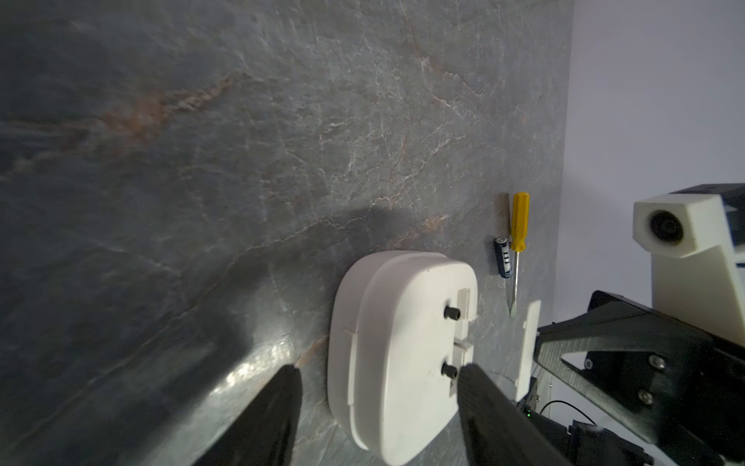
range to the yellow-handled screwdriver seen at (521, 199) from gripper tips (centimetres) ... 27.9
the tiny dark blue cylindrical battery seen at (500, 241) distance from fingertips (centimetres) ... 23.5
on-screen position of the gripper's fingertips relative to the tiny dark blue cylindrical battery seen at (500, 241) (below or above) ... below
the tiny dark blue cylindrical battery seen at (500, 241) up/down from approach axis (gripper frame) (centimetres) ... down: 5.1
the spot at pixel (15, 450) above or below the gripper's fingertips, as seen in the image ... below
